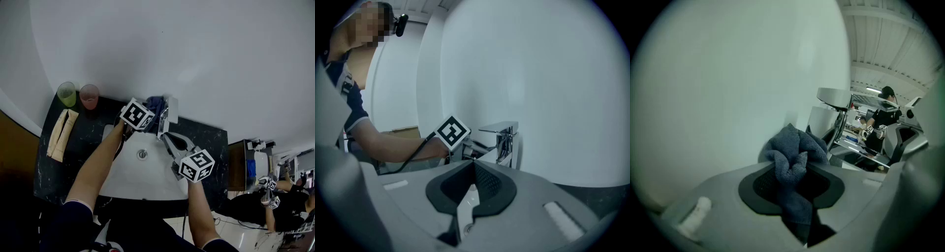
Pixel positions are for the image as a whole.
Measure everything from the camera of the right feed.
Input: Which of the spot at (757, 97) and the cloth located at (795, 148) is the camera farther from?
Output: The cloth located at (795, 148), I'd say.
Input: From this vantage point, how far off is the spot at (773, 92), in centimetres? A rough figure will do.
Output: Depth: 9 centimetres.
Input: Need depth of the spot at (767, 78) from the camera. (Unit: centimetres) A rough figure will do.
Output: Roughly 8 centimetres from the viewpoint.
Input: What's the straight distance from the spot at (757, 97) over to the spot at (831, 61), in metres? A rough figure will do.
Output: Around 0.32 metres, point to point.
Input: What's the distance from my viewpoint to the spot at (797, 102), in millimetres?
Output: I'd estimate 129 millimetres.
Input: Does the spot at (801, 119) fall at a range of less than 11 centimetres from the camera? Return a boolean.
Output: False
